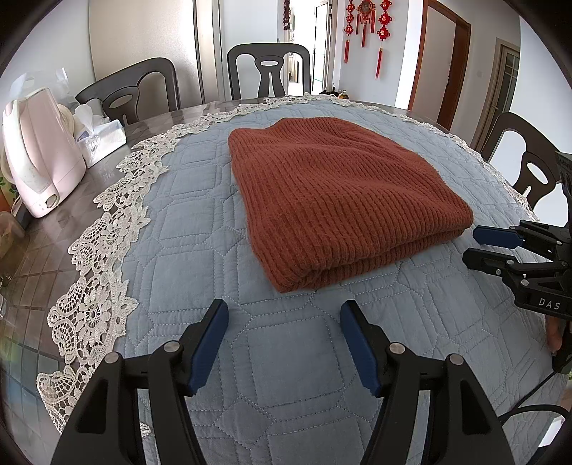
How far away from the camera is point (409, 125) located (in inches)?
14.49

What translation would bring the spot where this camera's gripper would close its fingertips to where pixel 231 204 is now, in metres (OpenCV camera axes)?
(-0.043, -0.069, 0.049)

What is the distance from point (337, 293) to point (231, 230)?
8.8cm

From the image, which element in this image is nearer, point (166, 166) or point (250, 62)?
point (166, 166)

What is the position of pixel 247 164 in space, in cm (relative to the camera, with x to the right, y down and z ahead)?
(-2.6, -6.0, 15.3)

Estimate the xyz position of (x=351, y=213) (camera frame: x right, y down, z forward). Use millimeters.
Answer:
(36, -17, 111)

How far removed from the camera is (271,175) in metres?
0.135

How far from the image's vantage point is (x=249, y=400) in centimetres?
9.0

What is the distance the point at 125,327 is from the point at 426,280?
20.9cm

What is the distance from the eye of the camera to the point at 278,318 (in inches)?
4.70

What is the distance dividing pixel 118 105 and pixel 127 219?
2.072 feet

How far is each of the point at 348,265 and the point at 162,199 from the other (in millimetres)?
177

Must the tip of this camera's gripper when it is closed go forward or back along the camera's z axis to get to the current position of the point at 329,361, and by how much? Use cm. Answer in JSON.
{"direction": "back", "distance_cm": 2.7}

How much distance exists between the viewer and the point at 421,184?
0.140 meters

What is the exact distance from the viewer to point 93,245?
0.156 metres

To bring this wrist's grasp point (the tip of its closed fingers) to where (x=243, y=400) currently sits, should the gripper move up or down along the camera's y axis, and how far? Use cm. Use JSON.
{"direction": "down", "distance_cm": 4.3}

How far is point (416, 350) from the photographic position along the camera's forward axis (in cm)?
10.3

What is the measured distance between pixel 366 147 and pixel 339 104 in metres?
0.327

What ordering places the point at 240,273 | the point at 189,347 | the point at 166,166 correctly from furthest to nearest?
1. the point at 166,166
2. the point at 240,273
3. the point at 189,347

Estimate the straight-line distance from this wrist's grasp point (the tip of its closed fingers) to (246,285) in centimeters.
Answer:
2.4

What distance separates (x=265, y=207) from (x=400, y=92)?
2515 millimetres

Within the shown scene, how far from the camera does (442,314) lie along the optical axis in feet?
0.381

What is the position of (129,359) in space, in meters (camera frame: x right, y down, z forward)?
(-0.063, 0.047, 0.066)

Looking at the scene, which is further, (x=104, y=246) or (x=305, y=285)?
(x=104, y=246)

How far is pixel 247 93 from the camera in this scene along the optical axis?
35.50 inches

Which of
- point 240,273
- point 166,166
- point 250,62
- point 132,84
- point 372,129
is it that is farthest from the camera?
point 250,62

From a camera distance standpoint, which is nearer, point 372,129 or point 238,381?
point 238,381
